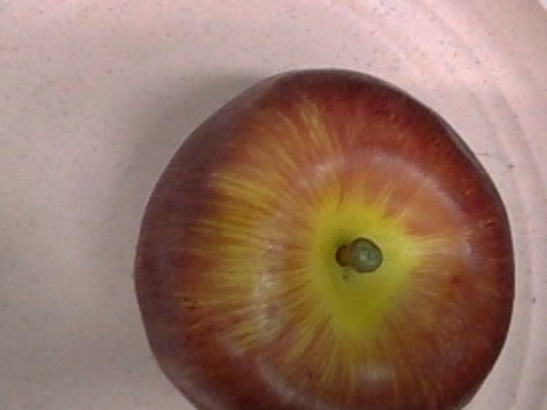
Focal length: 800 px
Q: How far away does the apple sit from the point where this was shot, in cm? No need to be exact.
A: About 15 centimetres
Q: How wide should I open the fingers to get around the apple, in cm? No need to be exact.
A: About 7 centimetres
